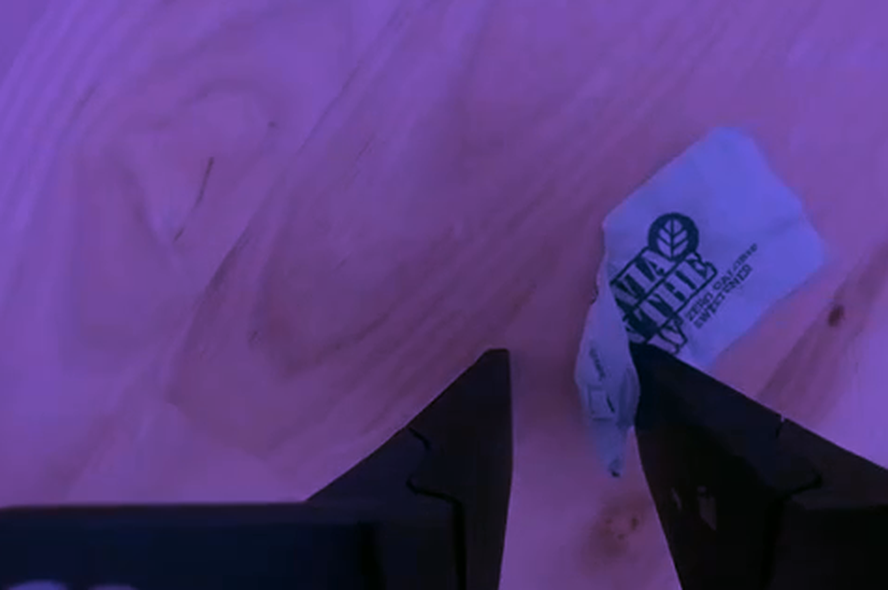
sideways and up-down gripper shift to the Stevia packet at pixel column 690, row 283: 0.8in to the right, 0.6in up
